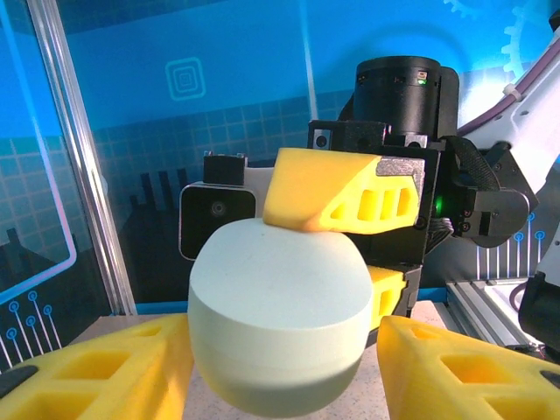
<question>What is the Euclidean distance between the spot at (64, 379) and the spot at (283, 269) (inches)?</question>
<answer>1.8 inches</answer>
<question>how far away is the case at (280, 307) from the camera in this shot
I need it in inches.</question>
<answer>It's roughly 2.6 inches from the lens.</answer>
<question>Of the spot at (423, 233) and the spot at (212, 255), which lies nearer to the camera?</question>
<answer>the spot at (212, 255)</answer>
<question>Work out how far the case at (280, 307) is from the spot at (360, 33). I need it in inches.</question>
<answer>They're about 25.6 inches apart.</answer>
